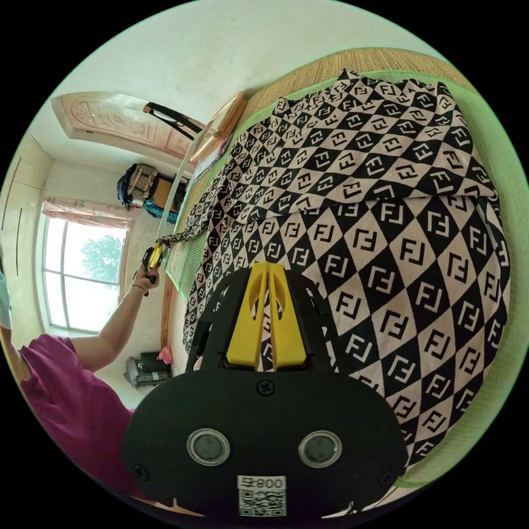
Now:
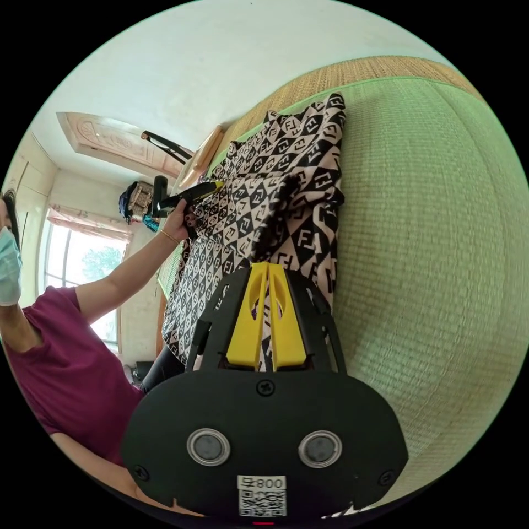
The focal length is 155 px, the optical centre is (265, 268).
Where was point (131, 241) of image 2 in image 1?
[131, 228]
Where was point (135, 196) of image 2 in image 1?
[134, 180]
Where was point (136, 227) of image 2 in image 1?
[136, 214]
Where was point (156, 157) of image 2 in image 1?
[159, 134]
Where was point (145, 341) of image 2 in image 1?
[149, 332]
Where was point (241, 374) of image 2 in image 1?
on the gripper
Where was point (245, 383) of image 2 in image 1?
on the gripper
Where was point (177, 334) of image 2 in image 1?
hidden
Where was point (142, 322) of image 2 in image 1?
[146, 312]
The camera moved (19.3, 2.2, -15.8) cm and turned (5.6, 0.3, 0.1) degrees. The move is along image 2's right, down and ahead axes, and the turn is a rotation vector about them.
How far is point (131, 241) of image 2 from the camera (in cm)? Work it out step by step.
Match in image 1: (131, 228)
Lens distortion: too large to triangulate
Estimated depth ≈ 285.2 cm
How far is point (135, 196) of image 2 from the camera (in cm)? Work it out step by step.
Match in image 1: (134, 180)
Lens distortion: too large to triangulate
Estimated depth ≈ 201.7 cm
